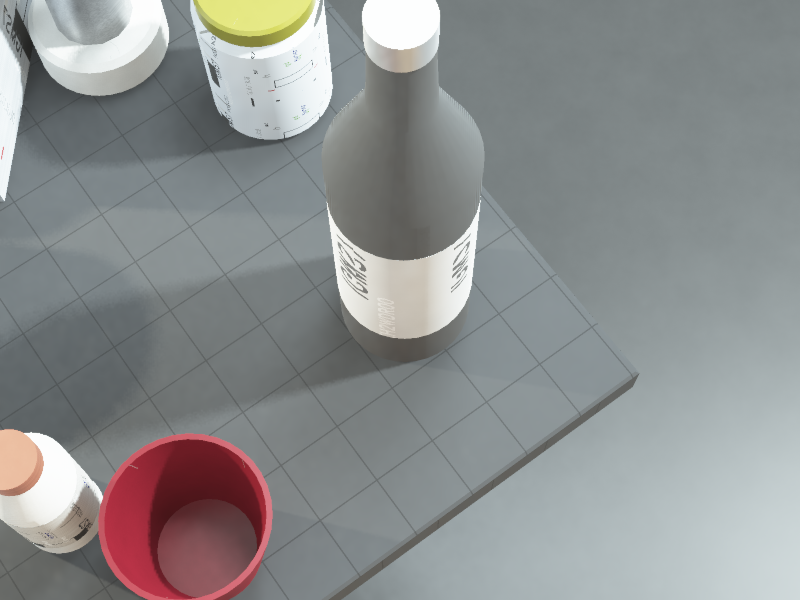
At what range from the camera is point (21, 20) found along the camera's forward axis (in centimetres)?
84.2

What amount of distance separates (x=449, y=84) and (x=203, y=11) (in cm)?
109.5

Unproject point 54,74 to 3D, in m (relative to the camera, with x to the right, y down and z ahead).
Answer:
(-0.216, -0.141, 0.844)

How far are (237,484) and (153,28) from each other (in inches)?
11.66

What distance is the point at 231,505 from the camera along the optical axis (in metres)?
0.753

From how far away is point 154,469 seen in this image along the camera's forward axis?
0.704 m

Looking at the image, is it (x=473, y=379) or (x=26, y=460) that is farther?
(x=473, y=379)

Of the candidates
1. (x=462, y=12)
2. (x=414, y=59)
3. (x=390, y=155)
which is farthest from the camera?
(x=462, y=12)

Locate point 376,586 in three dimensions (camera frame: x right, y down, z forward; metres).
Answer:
(-0.027, 0.332, 1.565)

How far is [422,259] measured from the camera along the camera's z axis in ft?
2.132

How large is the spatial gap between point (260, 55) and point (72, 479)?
251mm

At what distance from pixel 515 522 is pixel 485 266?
2.742 ft

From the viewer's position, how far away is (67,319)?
2.622 ft

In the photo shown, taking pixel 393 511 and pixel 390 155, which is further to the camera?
pixel 393 511

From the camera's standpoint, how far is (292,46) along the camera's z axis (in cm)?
75.0

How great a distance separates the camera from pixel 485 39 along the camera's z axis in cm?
183.4

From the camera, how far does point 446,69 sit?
1818 millimetres
